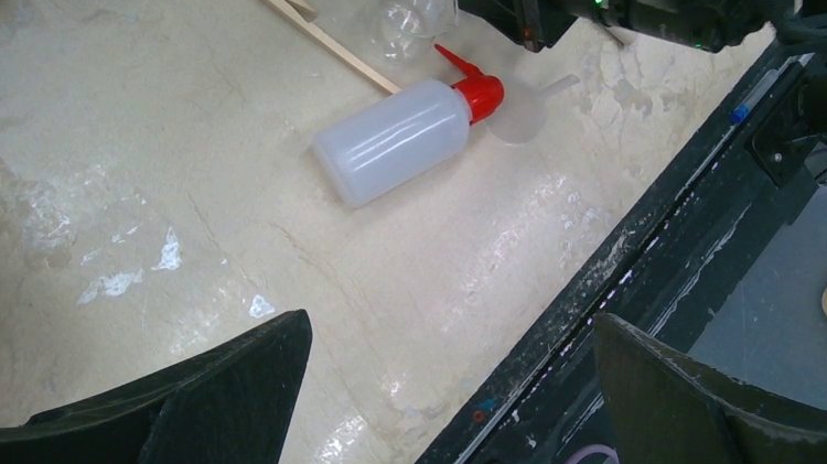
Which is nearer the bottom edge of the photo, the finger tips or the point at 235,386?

the point at 235,386

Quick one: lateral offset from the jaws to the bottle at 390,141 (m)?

left: 0.050 m

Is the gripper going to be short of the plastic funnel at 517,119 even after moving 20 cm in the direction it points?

yes

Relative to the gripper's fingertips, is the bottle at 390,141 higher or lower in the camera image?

higher

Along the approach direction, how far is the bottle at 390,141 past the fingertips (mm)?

~191 mm

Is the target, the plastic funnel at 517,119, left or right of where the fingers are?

right

